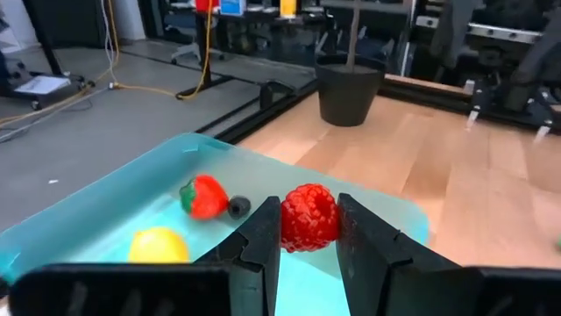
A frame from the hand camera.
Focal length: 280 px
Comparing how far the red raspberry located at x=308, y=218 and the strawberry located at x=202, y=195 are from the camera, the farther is the strawberry.
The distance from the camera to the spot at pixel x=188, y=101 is 2785 mm.
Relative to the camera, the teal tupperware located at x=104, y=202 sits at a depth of 248 mm.
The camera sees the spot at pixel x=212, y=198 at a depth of 278 mm.
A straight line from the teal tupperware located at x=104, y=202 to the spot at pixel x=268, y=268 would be 235 mm long.
